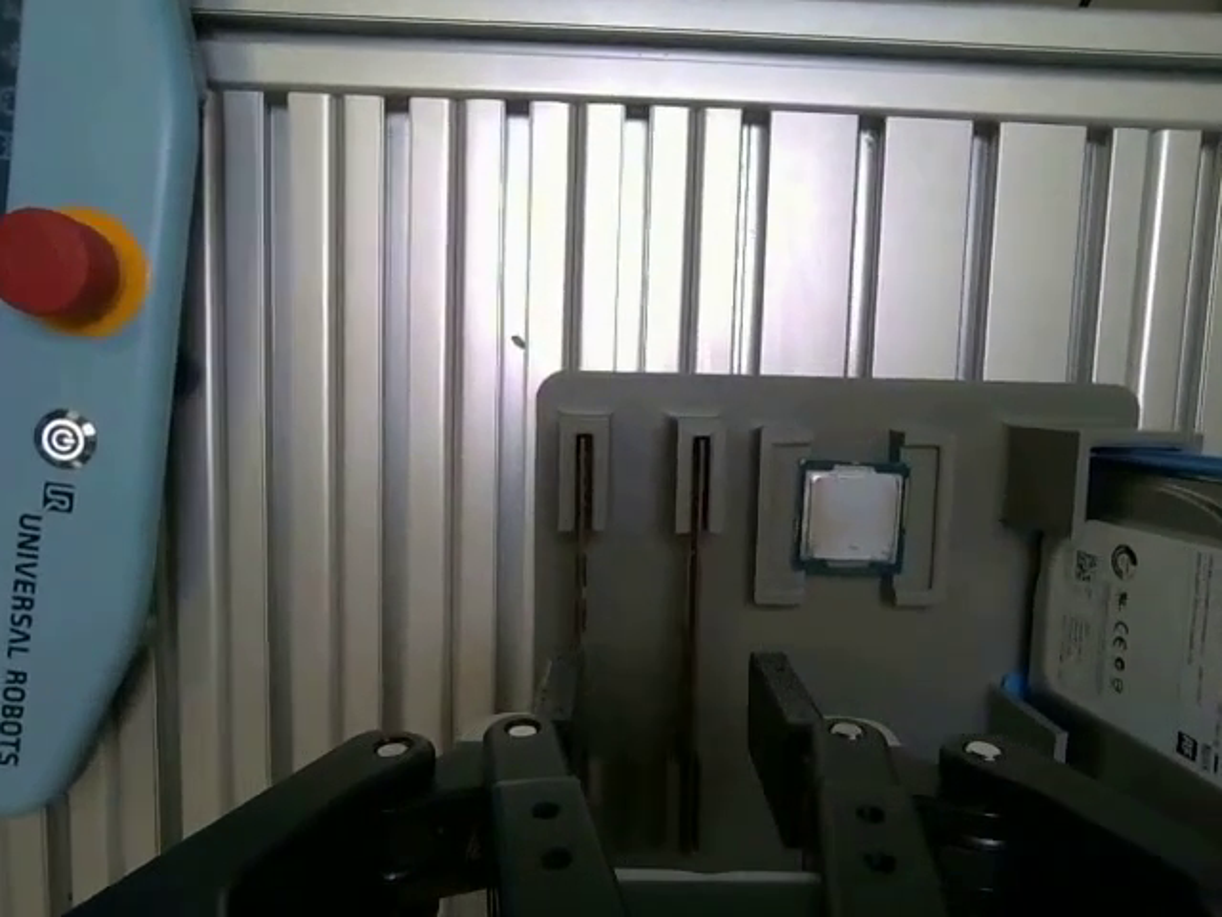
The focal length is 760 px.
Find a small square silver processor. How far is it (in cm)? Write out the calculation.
Pixel: (850, 501)
Edge pixels: (802, 512), (901, 518)
Size in the image = sqrt((901 - 802)**2 + (518 - 512)**2) = 99 px
Actual size ~ 3.3 cm
Depth = focal length * actual size / size in the image = 760 * 3.3 / 99 = 25.3 cm
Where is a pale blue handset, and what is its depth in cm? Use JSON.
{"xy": [96, 224], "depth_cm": 21.5}
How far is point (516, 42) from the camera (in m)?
0.252
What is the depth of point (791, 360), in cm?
25.8
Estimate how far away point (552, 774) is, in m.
0.100
